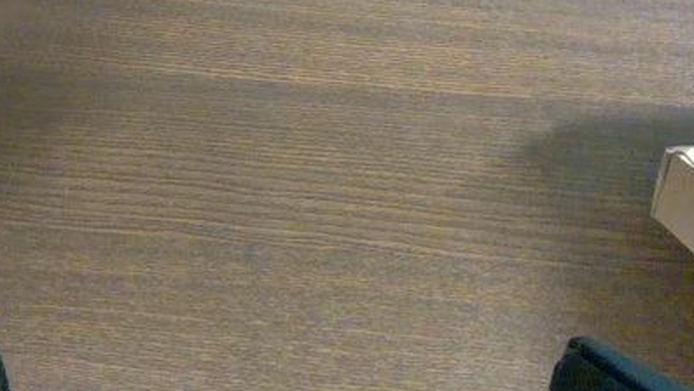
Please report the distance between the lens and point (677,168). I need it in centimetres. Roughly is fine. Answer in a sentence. The depth is 30 centimeters.
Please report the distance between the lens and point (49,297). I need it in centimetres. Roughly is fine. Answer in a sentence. The depth is 30 centimeters.
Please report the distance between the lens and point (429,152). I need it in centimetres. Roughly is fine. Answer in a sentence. The depth is 35 centimeters.
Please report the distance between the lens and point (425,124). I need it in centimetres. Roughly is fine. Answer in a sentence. The depth is 35 centimeters.
